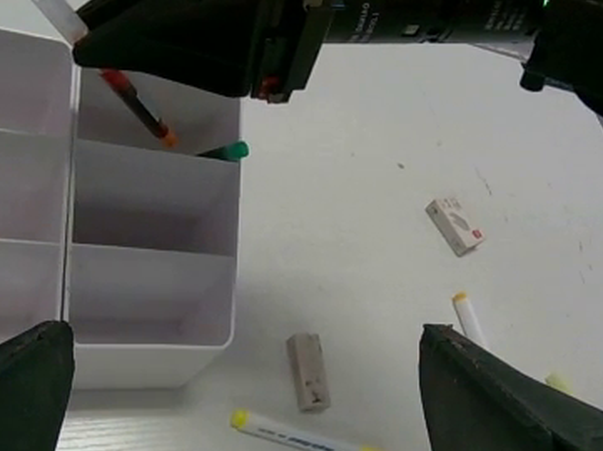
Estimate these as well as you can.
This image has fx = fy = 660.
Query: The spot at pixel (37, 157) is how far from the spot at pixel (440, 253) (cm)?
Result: 38
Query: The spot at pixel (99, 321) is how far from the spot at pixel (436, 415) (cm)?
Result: 32
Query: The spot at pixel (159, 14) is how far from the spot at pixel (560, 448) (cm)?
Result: 24
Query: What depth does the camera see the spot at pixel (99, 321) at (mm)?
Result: 408
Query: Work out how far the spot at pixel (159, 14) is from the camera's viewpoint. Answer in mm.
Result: 270
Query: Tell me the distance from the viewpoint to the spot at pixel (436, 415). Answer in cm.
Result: 13
